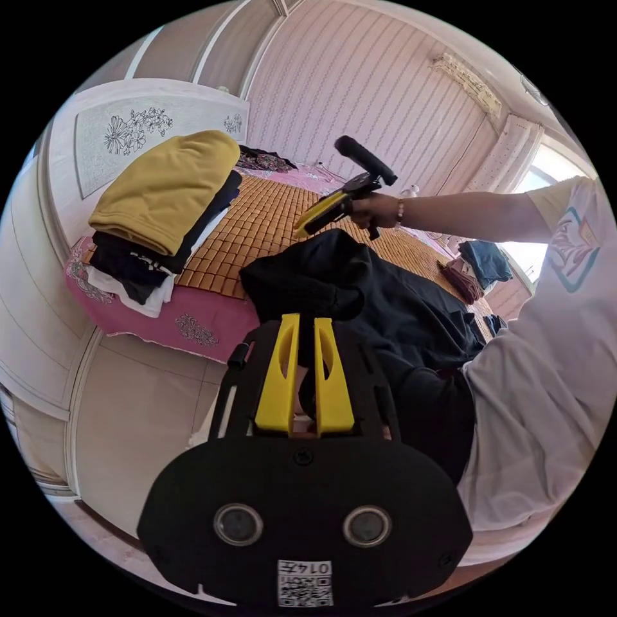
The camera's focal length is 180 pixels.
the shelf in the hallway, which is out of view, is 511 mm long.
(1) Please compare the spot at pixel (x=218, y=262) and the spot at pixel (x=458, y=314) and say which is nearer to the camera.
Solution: spot at pixel (x=218, y=262)
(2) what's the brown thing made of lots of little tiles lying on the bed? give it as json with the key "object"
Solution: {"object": "bamboo mat"}
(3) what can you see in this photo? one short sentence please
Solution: there's a bed with a pink floral cover and a brown tiled mat, folded clothes, a black garment, a person's arm, and two black and yellow grippers.
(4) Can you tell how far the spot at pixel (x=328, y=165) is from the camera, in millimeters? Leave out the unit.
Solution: 1560
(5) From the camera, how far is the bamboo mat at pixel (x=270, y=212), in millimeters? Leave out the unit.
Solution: 552
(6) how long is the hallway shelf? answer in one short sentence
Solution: the hallway shelf is 511 mm long.
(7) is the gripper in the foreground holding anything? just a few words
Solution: nothing clearly gripped, jaws look empty
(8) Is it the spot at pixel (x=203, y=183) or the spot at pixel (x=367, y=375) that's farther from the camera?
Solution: spot at pixel (x=203, y=183)
